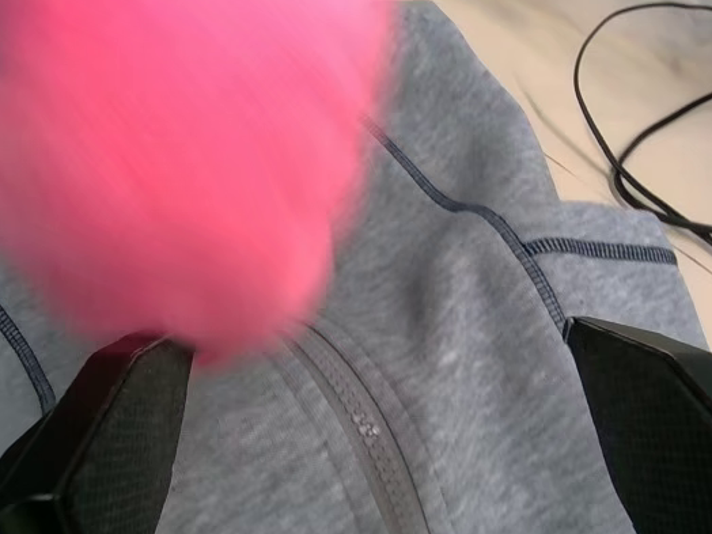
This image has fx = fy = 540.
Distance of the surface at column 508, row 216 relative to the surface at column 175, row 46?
Estimated: 6.1 inches.
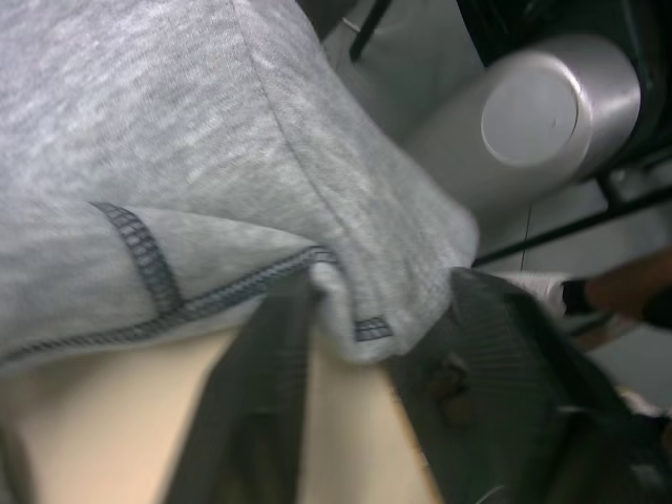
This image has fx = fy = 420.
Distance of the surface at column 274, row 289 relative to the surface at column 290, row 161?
Estimated: 1.3 inches.
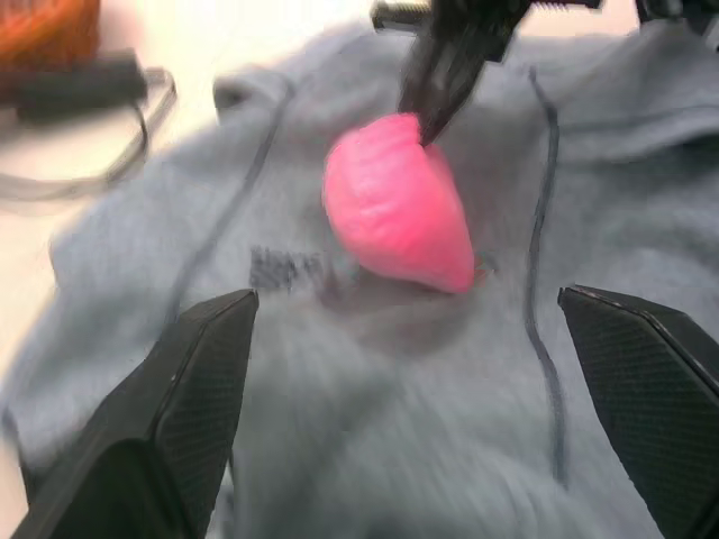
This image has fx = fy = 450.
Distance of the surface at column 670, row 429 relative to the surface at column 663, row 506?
Estimated: 0.5 inches.
